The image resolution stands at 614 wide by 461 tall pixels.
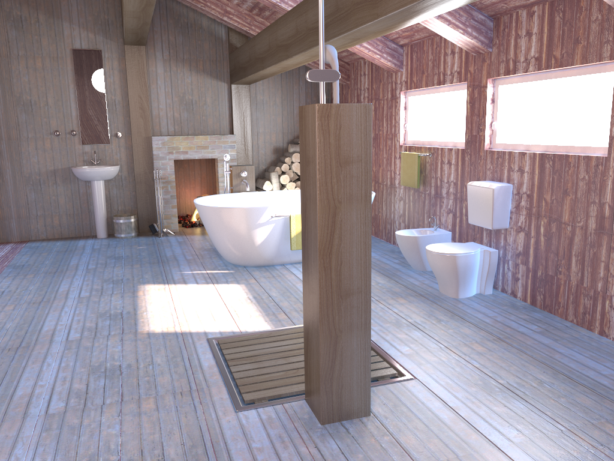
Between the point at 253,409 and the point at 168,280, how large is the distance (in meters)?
2.57

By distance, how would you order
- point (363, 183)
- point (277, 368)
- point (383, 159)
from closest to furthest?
point (363, 183) < point (277, 368) < point (383, 159)

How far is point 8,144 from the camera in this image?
6.69 metres

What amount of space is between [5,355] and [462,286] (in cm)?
331

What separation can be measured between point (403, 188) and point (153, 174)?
3.42 metres

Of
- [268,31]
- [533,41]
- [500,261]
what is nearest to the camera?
[533,41]

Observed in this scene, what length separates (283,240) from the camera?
5.26 metres

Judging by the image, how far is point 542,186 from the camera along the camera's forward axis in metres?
3.90

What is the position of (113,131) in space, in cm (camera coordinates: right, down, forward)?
(-257, -131, 705)

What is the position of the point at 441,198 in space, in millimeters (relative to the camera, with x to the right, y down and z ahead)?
(1322, -315, 5224)

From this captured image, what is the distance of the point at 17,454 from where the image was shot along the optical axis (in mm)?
2333

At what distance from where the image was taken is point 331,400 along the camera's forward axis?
250 cm

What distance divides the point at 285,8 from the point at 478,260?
3.09m

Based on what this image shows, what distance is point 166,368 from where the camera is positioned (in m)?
3.14

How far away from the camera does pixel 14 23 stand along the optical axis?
6.49m

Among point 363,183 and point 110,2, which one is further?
point 110,2

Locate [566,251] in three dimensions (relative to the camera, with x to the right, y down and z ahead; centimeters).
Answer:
(182, 14, 372)

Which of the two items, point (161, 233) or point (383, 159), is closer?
point (383, 159)

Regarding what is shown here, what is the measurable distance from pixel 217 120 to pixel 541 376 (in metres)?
5.69

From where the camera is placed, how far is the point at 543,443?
2337 millimetres

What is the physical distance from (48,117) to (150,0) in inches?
121

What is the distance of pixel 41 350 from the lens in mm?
3429

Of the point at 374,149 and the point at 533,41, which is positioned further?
the point at 374,149
